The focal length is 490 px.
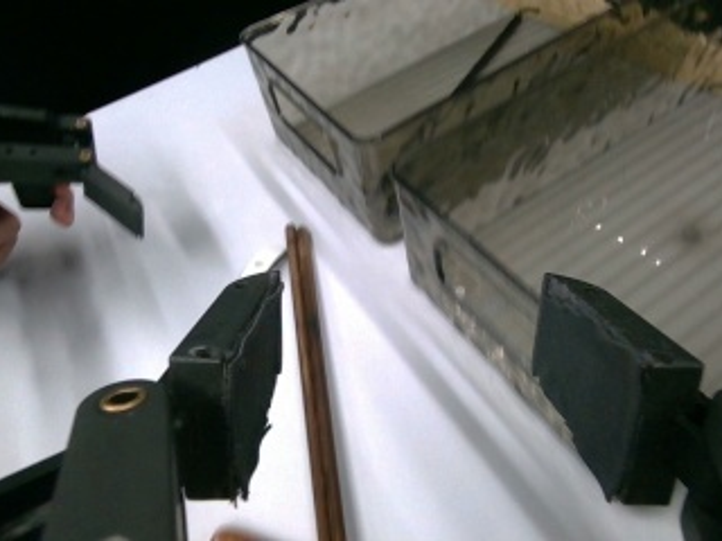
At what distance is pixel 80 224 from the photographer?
0.35m

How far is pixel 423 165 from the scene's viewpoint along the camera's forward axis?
0.728 ft

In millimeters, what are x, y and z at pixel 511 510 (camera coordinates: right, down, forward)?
(58, 93, 188)

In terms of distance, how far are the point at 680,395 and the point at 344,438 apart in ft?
0.56

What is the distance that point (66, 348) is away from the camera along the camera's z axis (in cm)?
28.2

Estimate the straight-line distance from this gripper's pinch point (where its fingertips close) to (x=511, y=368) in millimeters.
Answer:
116

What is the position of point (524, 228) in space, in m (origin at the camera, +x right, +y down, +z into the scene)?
(0.091, -0.023, 0.274)

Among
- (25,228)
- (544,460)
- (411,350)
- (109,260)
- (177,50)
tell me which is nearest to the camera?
(544,460)

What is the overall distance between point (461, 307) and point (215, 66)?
1.212 feet

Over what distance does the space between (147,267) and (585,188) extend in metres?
0.27

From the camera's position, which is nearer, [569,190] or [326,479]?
[326,479]

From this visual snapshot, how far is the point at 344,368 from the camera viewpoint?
24.0 centimetres

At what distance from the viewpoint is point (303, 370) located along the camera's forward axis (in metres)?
0.23

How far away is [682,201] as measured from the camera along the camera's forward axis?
0.874ft

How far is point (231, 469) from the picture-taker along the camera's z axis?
71 mm

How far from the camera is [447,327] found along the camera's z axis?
0.799 feet

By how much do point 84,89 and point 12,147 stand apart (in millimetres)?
287

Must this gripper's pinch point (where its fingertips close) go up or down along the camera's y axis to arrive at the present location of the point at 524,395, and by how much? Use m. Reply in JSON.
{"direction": "down", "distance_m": 0.047}

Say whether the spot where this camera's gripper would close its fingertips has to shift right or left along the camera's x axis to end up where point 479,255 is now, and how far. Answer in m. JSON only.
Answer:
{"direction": "right", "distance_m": 0.033}

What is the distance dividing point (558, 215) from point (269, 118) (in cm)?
20.9

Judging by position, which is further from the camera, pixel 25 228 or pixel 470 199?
pixel 25 228

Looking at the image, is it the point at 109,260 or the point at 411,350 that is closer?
the point at 411,350

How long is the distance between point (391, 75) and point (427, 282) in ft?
0.72

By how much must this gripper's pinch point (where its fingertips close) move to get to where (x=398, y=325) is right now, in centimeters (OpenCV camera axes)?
(1.0, 2.2, 13.7)

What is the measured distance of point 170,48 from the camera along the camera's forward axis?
497 mm

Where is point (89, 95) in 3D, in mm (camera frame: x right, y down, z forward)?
(-273, -176, 490)

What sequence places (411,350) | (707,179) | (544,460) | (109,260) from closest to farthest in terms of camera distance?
(544,460)
(411,350)
(707,179)
(109,260)
